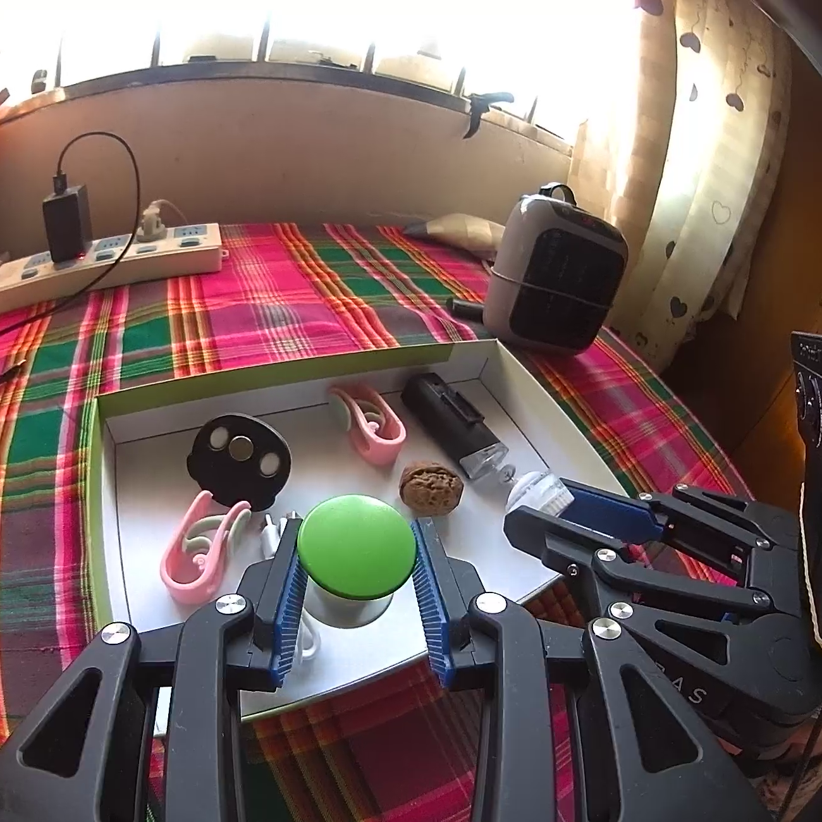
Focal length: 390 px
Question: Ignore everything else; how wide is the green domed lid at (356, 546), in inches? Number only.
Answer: 1.3

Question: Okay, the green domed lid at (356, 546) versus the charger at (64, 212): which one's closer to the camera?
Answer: green domed lid

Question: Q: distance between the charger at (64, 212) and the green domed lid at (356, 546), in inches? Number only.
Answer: 14.2

